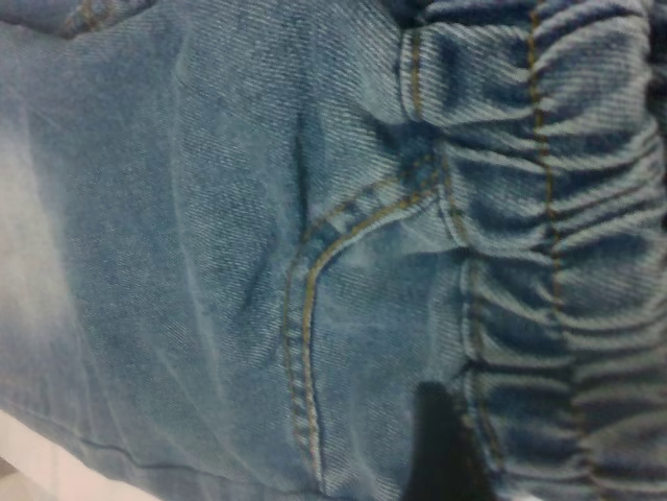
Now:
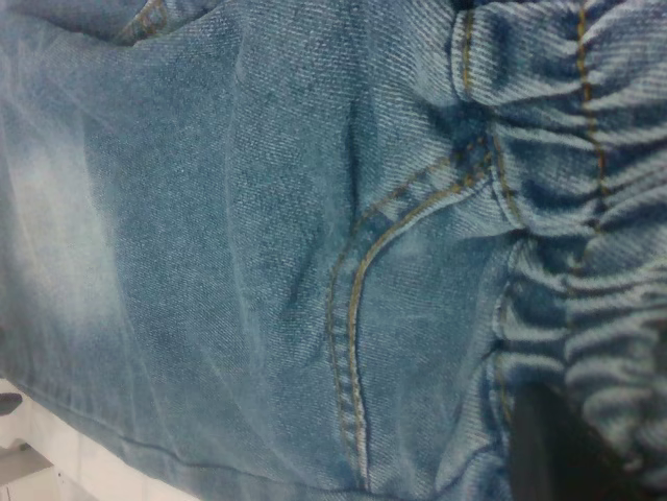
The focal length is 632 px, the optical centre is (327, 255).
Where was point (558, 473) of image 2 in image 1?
on the gripper
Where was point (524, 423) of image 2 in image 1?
on the gripper
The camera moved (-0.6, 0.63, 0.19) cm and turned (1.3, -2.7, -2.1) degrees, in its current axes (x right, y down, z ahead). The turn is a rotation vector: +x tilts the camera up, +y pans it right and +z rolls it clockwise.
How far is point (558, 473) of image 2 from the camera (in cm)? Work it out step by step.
Match in image 1: it moves with the camera, so can't triangulate
Depth by eye: about 9.1 cm
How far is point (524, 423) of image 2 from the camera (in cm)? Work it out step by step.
Match in image 1: it moves with the camera, so can't triangulate
Depth by eye: about 11.0 cm
